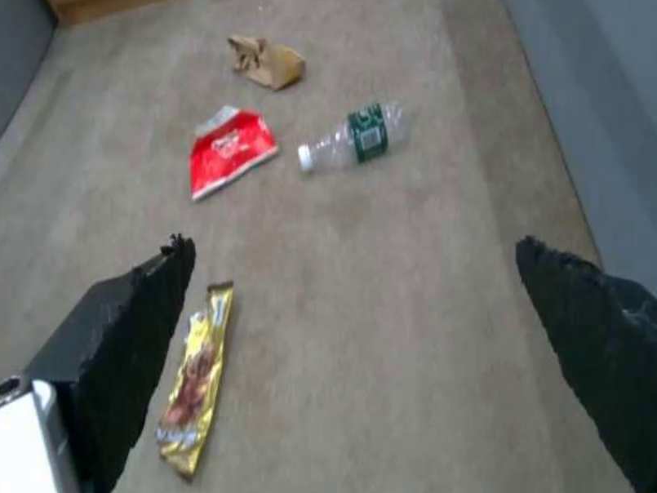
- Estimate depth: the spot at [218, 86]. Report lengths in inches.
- ~34.6 inches
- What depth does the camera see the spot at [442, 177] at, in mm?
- ~621 millimeters
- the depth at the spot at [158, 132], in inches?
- ~33.0 inches
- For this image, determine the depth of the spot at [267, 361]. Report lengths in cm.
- ~53.0 centimeters
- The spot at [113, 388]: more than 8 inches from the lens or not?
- no
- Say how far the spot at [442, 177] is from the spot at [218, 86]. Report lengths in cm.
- ~52.7 centimeters
